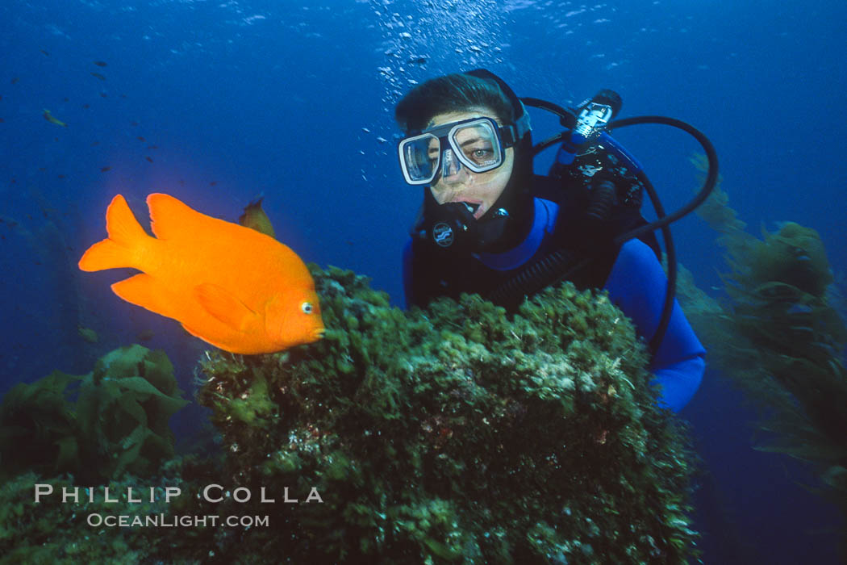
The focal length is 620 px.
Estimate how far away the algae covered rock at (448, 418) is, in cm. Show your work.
Edges: (213, 421), (678, 421)
Actual size: about 35.6 cm
Size in pixels = 678 - 213 = 465 px
Depth = focal length * actual size / size in pixels = 620 * 35.6 / 465 = 47.5 cm
